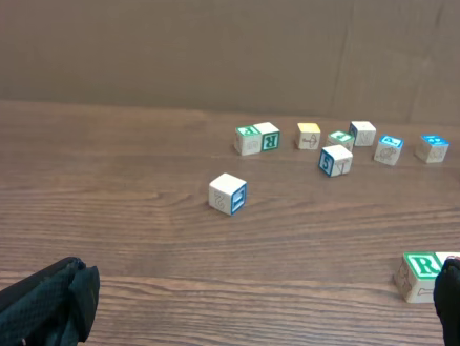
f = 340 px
I'm about to grab the pale football-picture cube at pixel 228,188. How wide is it? A rough figure will do.
=> About 4 cm.
i need the depth for the pale football-picture cube at pixel 228,188
A rough figure will do.
=> About 37 cm.
